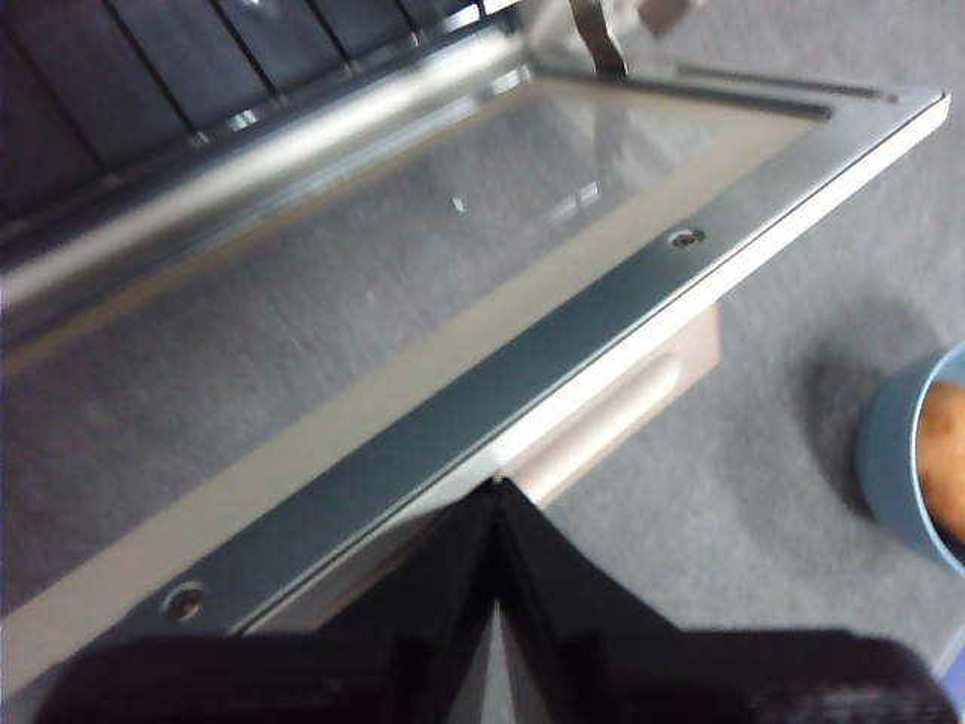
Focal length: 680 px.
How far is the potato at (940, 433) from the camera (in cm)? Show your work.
True size: about 7.7 cm
Opposite edges: (940, 382), (940, 527)
Size in the image = 527 - 382 = 145 px
Distance = focal length * true size / size in the image = 680 * 7.7 / 145 = 36.1 cm
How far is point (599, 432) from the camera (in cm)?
17.3
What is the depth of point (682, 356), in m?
0.18
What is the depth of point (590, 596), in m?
0.09
